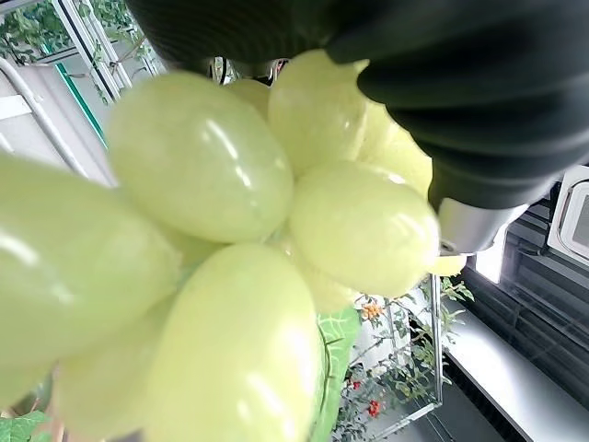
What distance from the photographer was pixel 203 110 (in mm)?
53

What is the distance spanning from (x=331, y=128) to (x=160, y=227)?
0.045 metres

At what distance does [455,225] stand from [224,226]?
6.4 cm

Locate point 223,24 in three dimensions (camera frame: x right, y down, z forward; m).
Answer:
(-0.017, -0.047, 0.064)

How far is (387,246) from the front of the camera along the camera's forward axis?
0.206ft

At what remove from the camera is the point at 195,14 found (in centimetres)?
6.2

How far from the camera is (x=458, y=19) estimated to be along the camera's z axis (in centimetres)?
4.1

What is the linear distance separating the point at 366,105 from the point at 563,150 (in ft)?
0.131

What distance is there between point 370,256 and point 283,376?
0.031 metres

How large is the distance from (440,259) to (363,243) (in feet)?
0.231

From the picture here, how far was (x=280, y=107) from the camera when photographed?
7.0 cm

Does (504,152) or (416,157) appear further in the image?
(416,157)

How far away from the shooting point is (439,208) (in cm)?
8.2

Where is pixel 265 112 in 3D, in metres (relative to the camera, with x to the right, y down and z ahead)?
(-0.009, -0.034, 0.078)

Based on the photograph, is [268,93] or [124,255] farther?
[268,93]

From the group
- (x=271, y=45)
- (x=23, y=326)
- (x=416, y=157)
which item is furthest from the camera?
(x=416, y=157)

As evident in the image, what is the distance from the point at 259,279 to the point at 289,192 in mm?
21

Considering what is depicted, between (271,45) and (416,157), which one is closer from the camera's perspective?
(271,45)

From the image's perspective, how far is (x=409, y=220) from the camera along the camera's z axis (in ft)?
0.208

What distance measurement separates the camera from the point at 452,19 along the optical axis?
41 millimetres

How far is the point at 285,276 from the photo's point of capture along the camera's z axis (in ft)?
0.213

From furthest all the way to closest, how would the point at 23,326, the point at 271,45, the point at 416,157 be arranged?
the point at 416,157 > the point at 271,45 > the point at 23,326

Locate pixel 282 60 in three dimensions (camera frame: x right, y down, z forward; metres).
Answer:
(-0.005, -0.049, 0.080)
